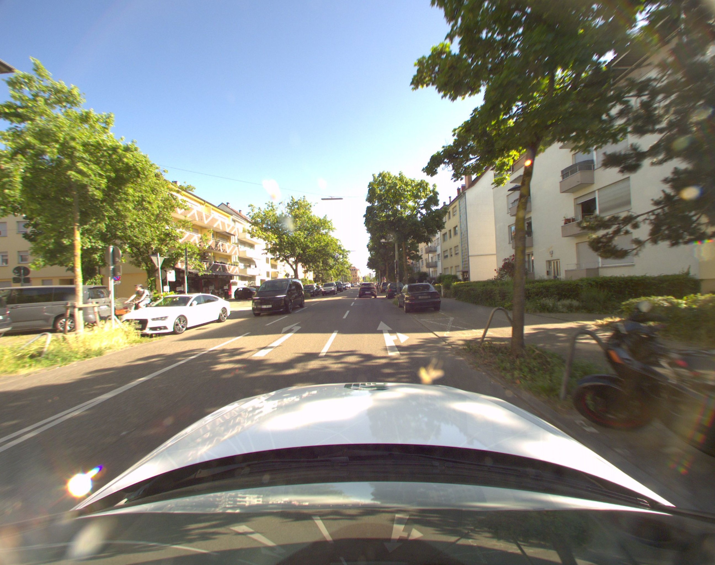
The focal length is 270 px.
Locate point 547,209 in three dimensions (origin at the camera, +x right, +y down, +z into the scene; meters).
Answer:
(13.61, -5.17, 19.70)

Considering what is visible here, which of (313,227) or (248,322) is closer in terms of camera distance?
(248,322)

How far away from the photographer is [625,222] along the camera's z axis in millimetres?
6367

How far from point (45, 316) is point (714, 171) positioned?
1905cm

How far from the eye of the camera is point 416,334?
25.3 ft

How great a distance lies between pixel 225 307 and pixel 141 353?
6.42 meters

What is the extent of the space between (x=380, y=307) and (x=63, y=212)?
42.9 ft

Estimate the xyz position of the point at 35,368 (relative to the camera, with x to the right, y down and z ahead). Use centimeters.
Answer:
(-702, 185, 574)

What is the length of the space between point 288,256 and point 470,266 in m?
21.8

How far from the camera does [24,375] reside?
536cm

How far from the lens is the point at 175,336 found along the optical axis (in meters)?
9.19

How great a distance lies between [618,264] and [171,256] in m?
31.2

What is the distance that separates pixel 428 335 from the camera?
7.47m

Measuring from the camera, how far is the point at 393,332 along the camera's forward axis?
8010 millimetres

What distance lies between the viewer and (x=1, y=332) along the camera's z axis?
9.08 metres

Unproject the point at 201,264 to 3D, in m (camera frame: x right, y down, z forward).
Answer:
(-15.27, -1.57, 25.34)

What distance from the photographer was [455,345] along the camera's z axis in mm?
6188

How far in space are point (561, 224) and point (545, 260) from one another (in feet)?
9.36

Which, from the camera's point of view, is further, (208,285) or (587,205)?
(208,285)

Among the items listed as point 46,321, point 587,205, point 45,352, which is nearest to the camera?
point 45,352

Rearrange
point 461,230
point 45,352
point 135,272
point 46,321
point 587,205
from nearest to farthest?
point 45,352, point 46,321, point 587,205, point 135,272, point 461,230

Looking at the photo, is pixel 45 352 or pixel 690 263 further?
pixel 690 263

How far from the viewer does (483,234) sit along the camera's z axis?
108ft
